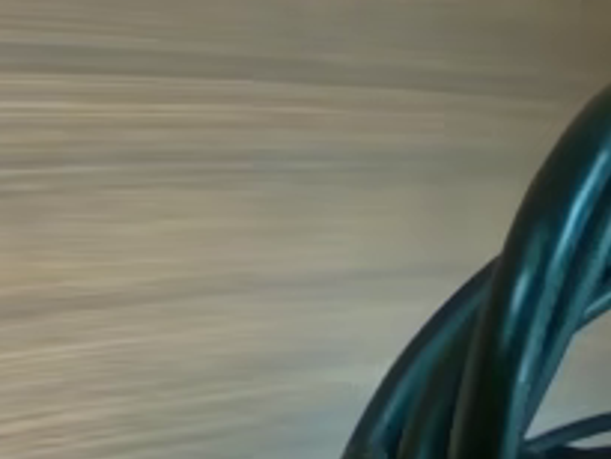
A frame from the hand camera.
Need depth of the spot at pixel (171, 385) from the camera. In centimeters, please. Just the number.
40
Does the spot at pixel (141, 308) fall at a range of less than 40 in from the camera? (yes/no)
Yes
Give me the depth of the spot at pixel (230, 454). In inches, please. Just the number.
16
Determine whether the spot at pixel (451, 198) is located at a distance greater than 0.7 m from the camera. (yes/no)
No
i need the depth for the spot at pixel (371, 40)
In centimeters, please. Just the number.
50
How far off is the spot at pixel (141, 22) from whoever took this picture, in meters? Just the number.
0.44
